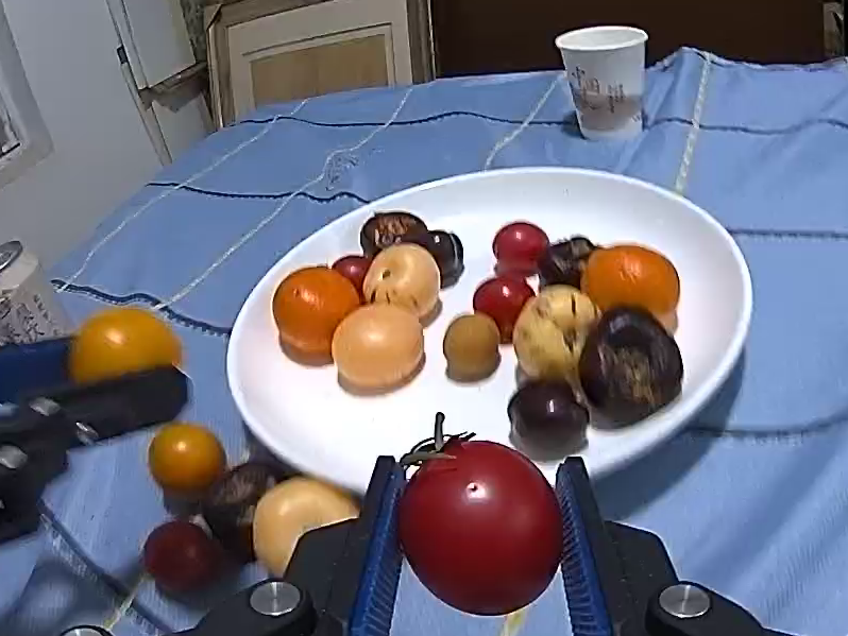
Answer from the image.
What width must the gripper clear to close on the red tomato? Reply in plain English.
For the red tomato, the width is 3.0 cm.
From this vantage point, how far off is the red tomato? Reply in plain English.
Along the camera's viewing axis, the red tomato is 10.1 cm out.
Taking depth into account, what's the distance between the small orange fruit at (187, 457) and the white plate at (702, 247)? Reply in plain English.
Between the small orange fruit and the white plate, the distance is 26.9 cm.
